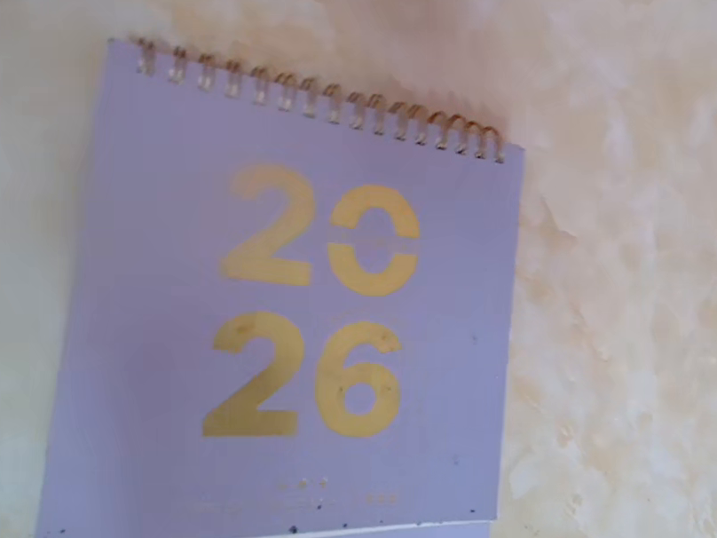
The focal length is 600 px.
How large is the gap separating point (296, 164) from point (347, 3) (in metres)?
0.064

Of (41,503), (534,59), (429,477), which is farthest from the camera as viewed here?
(534,59)

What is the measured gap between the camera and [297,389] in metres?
0.201

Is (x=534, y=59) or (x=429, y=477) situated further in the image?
(x=534, y=59)

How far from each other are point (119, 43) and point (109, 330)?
7.8cm

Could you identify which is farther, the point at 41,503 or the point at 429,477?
the point at 429,477

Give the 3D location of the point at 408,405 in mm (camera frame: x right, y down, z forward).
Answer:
(19, 45, 216)

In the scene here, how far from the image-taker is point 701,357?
286 mm

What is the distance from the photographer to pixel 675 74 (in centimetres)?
27.7

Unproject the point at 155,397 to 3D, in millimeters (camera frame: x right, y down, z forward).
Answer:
(-57, 34, 180)

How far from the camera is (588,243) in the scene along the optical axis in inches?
10.22

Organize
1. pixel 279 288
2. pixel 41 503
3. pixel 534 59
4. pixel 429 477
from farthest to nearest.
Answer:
pixel 534 59 → pixel 429 477 → pixel 279 288 → pixel 41 503

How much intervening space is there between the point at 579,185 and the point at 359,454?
14.4 cm

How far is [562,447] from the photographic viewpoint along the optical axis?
0.256 metres

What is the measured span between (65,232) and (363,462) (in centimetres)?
11.6

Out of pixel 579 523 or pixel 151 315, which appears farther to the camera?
pixel 579 523

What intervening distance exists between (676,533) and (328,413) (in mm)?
195

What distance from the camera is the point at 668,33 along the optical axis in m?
0.275

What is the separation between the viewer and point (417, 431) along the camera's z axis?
0.712 ft

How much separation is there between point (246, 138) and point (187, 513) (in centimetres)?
10.8

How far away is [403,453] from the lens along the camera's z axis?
0.215 meters

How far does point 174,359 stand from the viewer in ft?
0.601

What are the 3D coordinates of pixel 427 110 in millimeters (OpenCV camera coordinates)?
(27, -58, 228)
